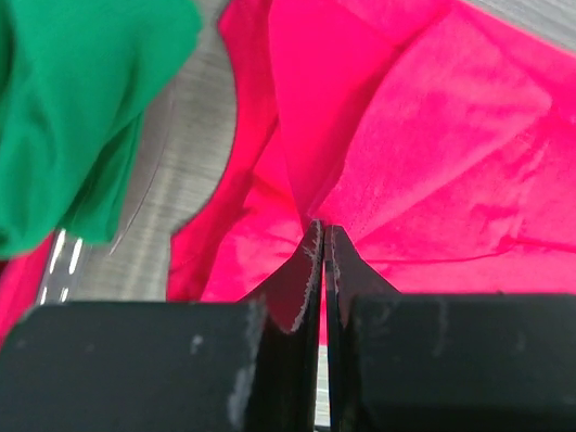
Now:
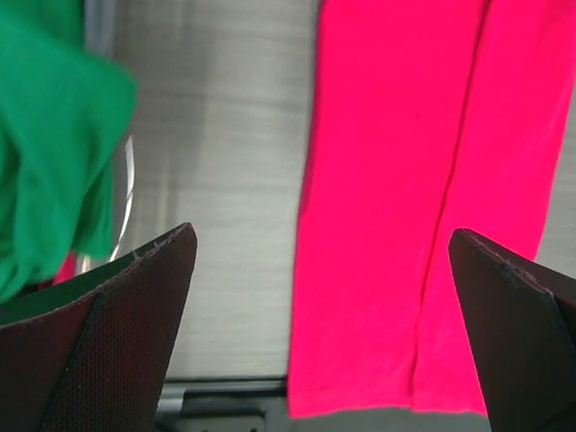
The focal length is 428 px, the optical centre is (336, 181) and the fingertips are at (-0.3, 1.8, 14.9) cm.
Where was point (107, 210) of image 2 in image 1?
[124, 178]
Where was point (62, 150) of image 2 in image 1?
[89, 81]
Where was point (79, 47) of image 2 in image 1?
out of view
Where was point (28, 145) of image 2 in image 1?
[41, 64]
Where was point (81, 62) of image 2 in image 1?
out of view
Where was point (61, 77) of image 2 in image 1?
out of view
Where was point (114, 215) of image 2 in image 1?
[129, 189]
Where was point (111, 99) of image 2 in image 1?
[169, 28]
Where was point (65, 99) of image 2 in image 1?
[111, 13]
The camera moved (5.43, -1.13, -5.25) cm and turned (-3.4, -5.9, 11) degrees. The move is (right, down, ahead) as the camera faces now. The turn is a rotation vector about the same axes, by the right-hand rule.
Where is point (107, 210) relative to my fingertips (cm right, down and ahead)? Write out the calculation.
Match in image 1: (124, 178)
Lens distortion: small
Corrected for the turn = (124, 178) rotated by (3.4, 5.9, -11) degrees = (177, 188)
Shift in x = 177 - 107 = 70 px
Pixels from centre = 177 - 336 = -159 px
Depth = (focal length × move right - pixels from centre × move ahead) / shift = (428 × 5.43 - (-159) × (-5.25)) / 70 = (2324.04 - 834.75) / 70 = 1489.29 / 70 = 21.3 cm
Right of the camera = (x - centre x) × depth / focal length = (107 - 336) × 21.3 / 428 = -11.4 cm
Down from the camera = (y - centre y) × depth / focal length = (210 - 181) × 21.3 / 428 = 1.4 cm
Offset = (right, down, depth) - fingertips = (-11.4, 1.4, 21.3) - (-0.3, 1.8, 14.9) = (-11.1, -0.4, 6.4) cm
Between the fingers? no
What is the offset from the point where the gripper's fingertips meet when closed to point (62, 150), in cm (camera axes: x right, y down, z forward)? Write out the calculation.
Match in image 1: (89, 81)
Lens distortion: small
Corrected for the turn = (89, 81) rotated by (3.4, 5.9, -11) degrees = (126, 103)
Shift in x = 126 - 62 = 64 px
Pixels from centre = 126 - 336 = -210 px
Depth = (focal length × move right - pixels from centre × move ahead) / shift = (428 × 5.43 - (-210) × (-5.25)) / 64 = (2324.04 - 1102.5) / 64 = 1221.54 / 64 = 19.1 cm
Right of the camera ≈ -12.4 cm
Down from the camera ≈ -1.4 cm
Offset = (right, down, depth) - fingertips = (-12.4, -1.4, 19.1) - (-0.3, 1.8, 14.9) = (-12.1, -3.2, 4.2) cm
Between the fingers? no
